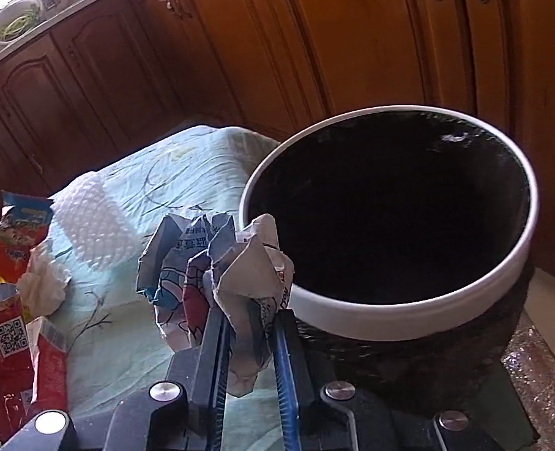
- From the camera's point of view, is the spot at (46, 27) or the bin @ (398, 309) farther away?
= spot at (46, 27)
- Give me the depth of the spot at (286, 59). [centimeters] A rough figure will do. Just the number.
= 83
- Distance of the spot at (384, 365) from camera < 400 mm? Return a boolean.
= true
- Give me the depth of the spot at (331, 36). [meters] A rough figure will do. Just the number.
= 0.67
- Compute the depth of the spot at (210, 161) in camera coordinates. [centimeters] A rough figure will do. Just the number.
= 37
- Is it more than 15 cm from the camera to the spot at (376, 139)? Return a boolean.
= true
